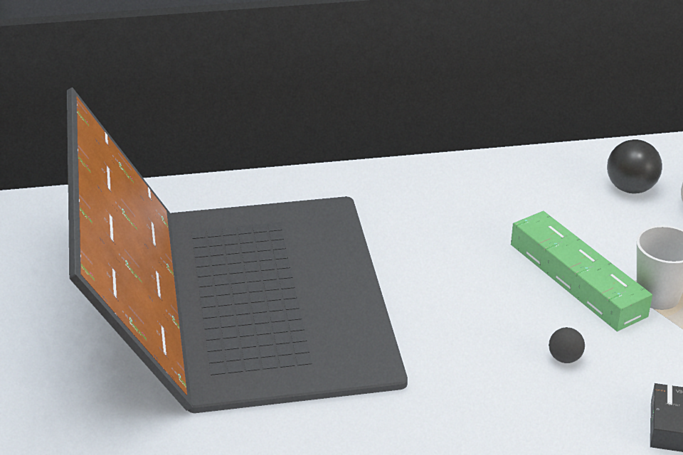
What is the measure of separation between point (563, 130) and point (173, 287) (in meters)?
0.804

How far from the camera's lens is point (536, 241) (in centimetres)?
161.2

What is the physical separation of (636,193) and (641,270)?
0.215 meters

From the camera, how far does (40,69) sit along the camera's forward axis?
1.890 m

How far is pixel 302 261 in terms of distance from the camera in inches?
63.54

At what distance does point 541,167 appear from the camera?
1.800 m

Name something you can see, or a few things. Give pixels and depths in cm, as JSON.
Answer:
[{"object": "ball", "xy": [566, 345], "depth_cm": 146.5}]

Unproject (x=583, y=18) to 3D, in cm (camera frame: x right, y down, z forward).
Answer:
(35.9, -30.9, 198.7)

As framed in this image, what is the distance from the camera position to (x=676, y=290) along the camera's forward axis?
5.065 ft

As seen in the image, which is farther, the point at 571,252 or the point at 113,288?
the point at 571,252

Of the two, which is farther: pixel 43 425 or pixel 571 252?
pixel 571 252

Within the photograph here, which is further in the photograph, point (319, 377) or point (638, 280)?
point (638, 280)

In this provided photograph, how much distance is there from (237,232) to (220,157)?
388mm

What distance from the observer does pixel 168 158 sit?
6.609 ft

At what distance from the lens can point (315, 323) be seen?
1522 mm

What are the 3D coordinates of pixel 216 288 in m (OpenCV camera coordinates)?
(-0.146, 0.072, 1.569)

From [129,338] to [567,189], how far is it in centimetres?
67.6

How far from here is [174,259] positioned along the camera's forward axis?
1.612 meters
